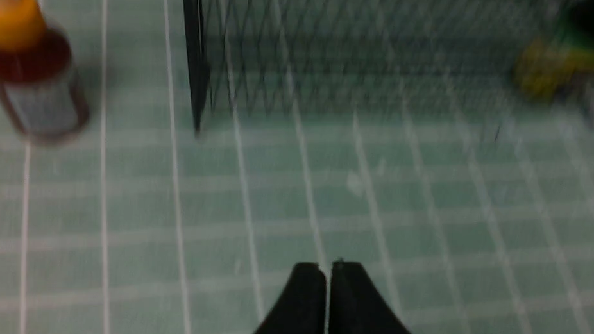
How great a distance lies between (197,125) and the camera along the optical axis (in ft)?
1.355

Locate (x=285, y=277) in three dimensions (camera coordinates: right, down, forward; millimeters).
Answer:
(-8, 74, 386)

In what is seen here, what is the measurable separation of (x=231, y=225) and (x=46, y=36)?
0.161m

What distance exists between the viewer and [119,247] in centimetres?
37.3

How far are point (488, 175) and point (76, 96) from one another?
303 mm

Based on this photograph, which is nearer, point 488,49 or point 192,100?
point 192,100

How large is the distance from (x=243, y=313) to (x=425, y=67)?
0.824 feet

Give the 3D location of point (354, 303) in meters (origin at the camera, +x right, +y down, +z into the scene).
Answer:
(0.010, 0.023, 0.096)

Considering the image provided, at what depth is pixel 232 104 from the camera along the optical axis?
1.409ft

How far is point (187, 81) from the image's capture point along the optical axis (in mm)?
430

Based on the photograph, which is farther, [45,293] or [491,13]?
[491,13]

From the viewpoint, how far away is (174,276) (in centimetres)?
37.3

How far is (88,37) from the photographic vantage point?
42.9 centimetres

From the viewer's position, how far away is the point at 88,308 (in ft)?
1.171

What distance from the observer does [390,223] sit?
0.416m

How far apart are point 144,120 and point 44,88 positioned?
0.289 feet

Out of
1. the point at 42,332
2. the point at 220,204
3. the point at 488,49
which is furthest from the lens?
the point at 488,49
